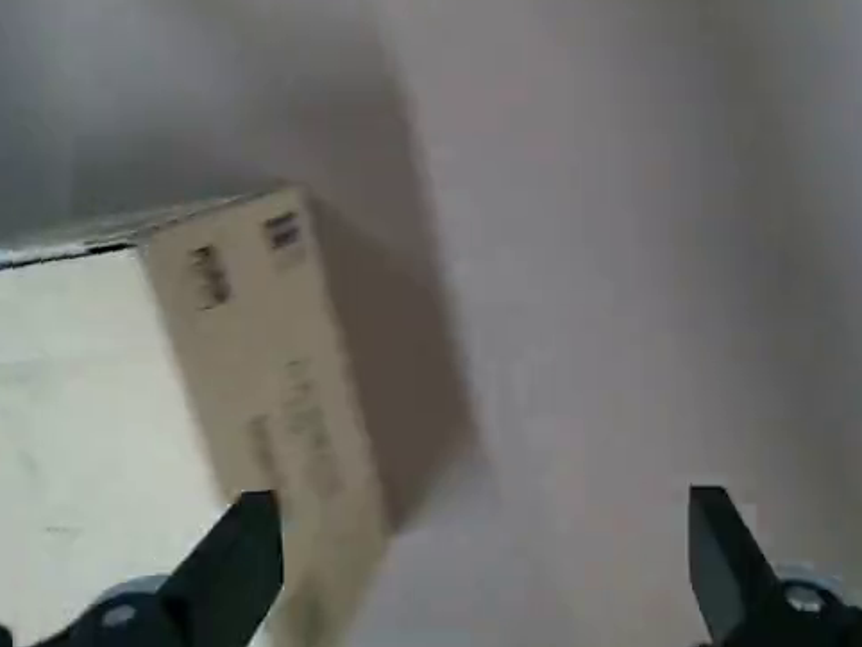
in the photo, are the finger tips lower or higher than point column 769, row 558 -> In the photo, the finger tips appear higher than point column 769, row 558.
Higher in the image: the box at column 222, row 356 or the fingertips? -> In the image, the box at column 222, row 356 appears higher than the fingertips.
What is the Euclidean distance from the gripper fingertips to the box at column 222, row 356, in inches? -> From the fingertips, the distance to the box at column 222, row 356 comes to 13.4 inches.
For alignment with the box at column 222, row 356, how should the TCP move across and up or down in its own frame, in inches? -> To line the gripper up with the box at column 222, row 356 in its own frame, it should move 7.4 inches to the left and 1.8 inches down.
